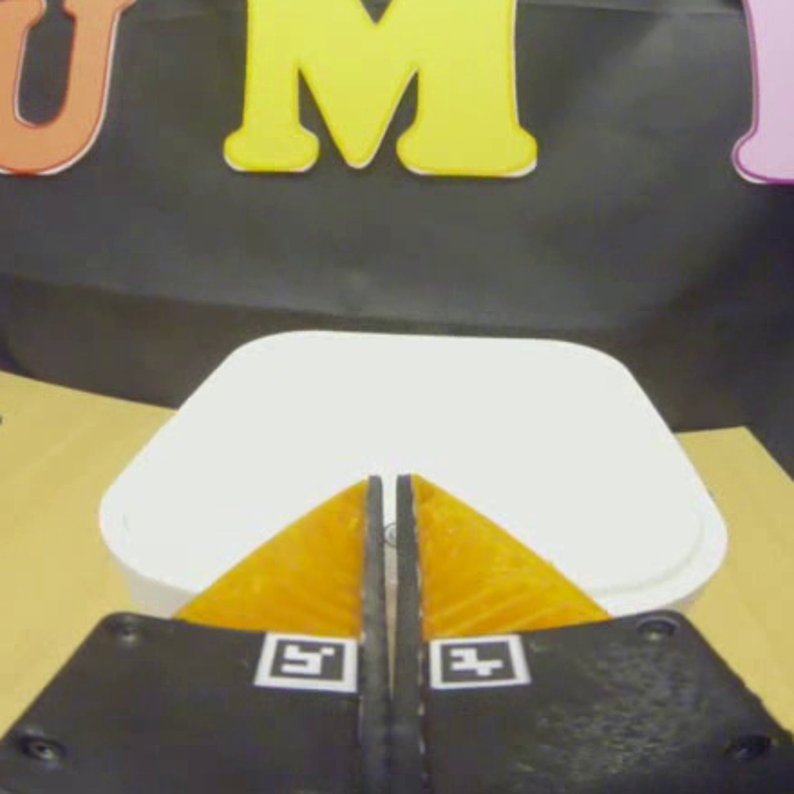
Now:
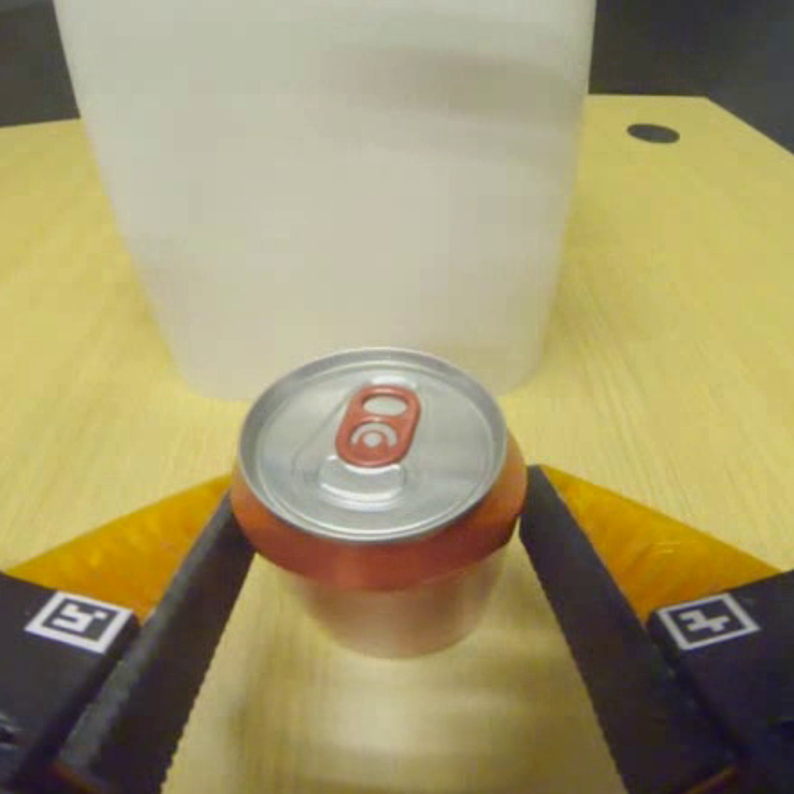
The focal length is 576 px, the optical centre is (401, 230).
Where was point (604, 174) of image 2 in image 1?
hidden
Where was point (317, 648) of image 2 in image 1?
out of view
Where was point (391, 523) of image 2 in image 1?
out of view
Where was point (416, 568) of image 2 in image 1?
out of view
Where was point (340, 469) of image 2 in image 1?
out of view
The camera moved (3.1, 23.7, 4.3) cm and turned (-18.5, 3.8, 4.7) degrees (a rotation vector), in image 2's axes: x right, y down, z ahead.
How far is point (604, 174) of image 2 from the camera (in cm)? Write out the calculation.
In image 1: hidden, so can't triangulate
Depth ≈ 46.2 cm
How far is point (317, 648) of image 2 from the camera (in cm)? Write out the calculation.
In image 1: out of view, so can't triangulate
Depth ≈ 14.6 cm
